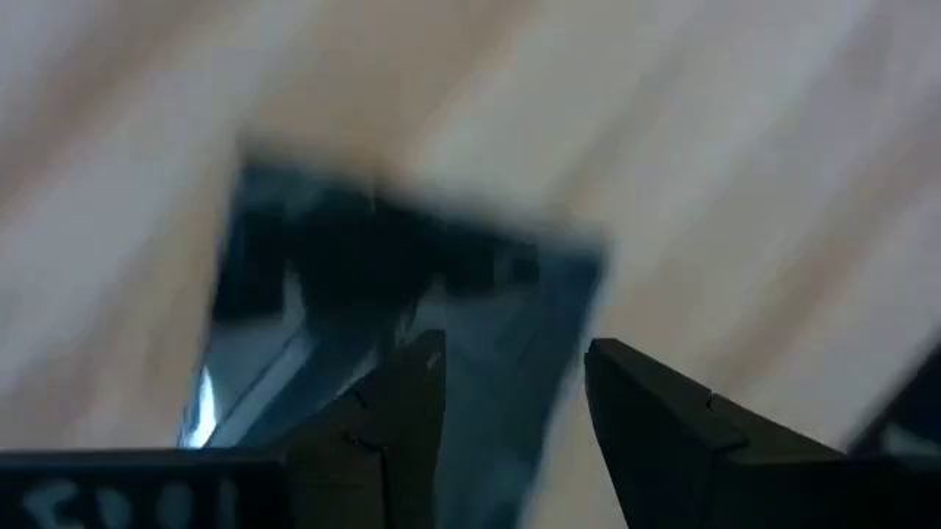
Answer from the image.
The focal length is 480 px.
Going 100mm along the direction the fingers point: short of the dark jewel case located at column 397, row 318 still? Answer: no
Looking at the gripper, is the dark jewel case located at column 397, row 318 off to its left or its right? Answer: left
